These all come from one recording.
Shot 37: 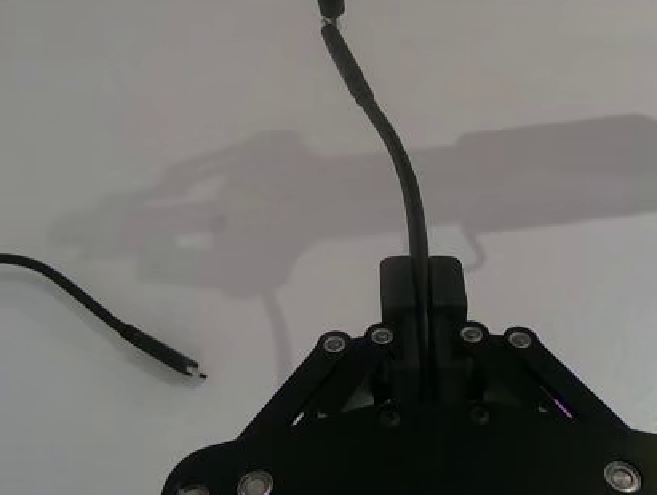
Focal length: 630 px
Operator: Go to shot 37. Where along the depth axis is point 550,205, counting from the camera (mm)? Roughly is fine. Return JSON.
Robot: {"result_mm": 287}
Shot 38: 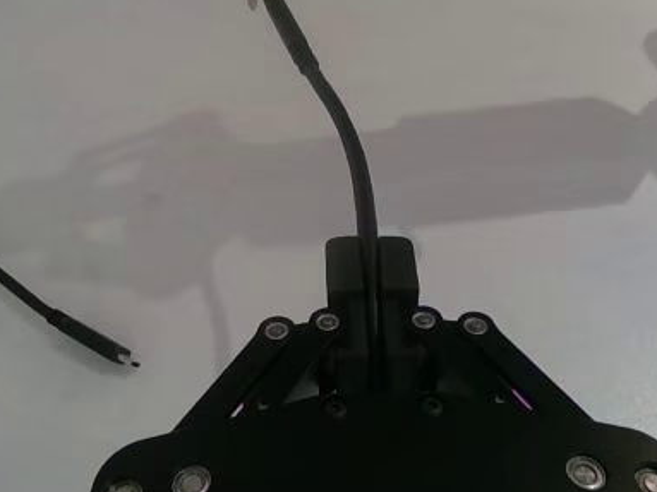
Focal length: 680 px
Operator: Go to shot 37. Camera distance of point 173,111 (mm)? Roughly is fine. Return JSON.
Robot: {"result_mm": 368}
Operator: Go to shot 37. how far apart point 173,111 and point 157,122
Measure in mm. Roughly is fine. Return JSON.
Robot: {"result_mm": 11}
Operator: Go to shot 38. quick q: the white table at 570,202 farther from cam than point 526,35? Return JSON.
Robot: {"result": false}
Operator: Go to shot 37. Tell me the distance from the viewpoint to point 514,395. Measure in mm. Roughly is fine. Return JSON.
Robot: {"result_mm": 133}
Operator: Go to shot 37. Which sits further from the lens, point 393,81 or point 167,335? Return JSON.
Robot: {"result": "point 393,81"}
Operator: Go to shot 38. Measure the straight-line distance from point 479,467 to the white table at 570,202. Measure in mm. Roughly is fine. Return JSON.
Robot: {"result_mm": 205}
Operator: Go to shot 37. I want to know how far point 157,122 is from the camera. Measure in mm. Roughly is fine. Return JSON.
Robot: {"result_mm": 365}
